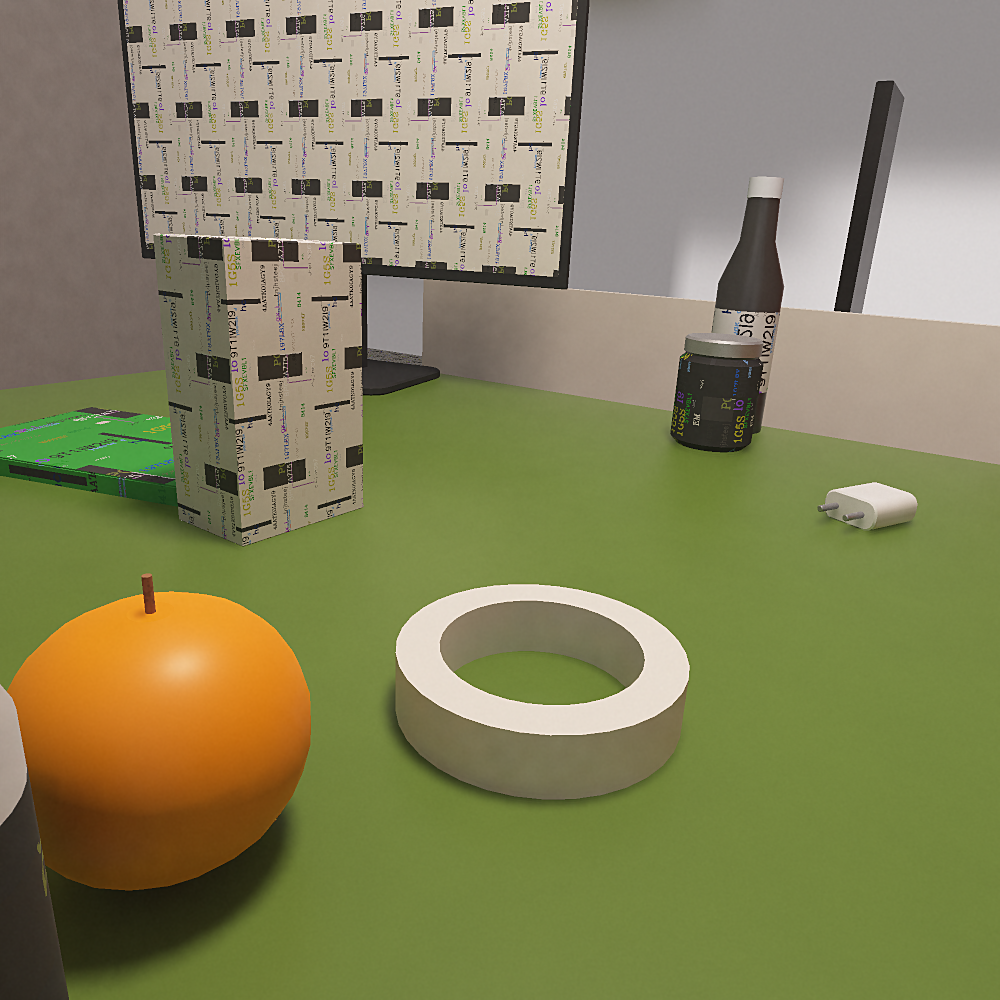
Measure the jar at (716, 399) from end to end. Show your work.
Physical span ≈ 9.9 cm
Opposite edges: (710, 451), (724, 334)
Span in pixels = √((724 - 710)² + (451 - 334)²) = 118 px
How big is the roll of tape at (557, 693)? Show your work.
Physical span ≈ 9.9 cm
Opposite edges: (396, 677), (684, 706)
Span in pixels = √((684 - 396)² + (706 - 677)²) = 289 px
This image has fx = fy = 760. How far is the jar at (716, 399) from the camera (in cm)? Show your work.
Distance = focal length · physical span / span in pixels = 760 · 9.9 / 118 = 63.8 cm
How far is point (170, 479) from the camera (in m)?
0.48
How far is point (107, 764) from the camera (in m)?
0.17
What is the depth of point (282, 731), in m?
0.19
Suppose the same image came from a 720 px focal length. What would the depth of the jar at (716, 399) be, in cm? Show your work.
Distance = focal length · physical span / span in pixels = 720 · 9.9 / 118 = 60.4 cm
